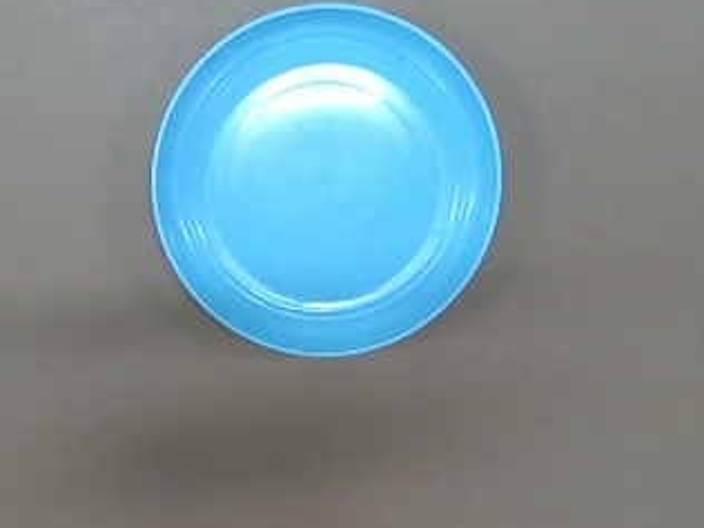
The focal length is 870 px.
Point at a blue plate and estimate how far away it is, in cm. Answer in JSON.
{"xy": [326, 172], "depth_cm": 50.5}
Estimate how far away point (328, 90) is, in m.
0.494
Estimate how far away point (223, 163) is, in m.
0.502
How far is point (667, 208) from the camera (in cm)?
51.5
